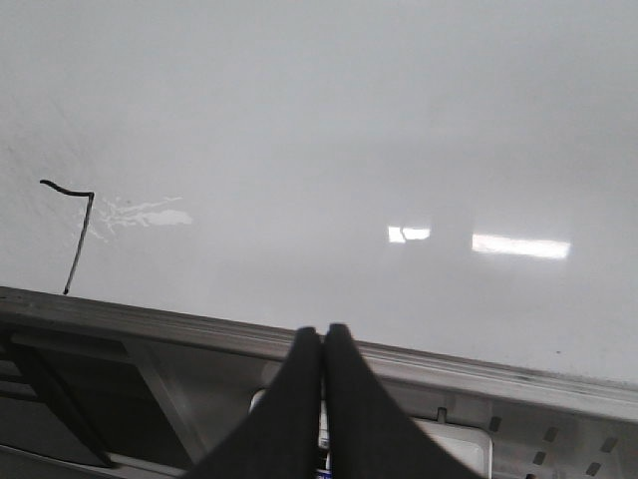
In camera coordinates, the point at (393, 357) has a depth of 28.8 centimetres.
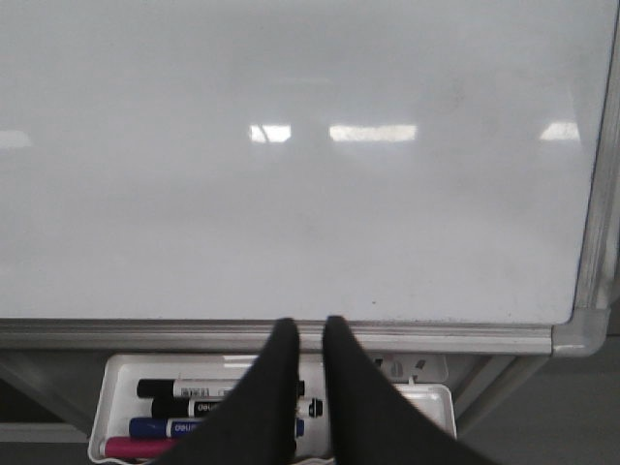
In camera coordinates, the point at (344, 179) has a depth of 26.3 centimetres.
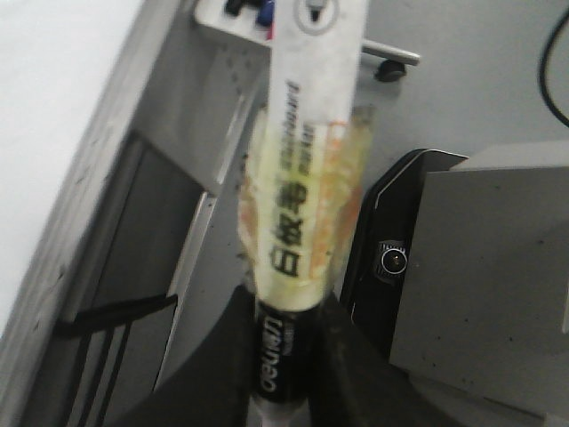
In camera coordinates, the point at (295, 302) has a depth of 9.2 centimetres.
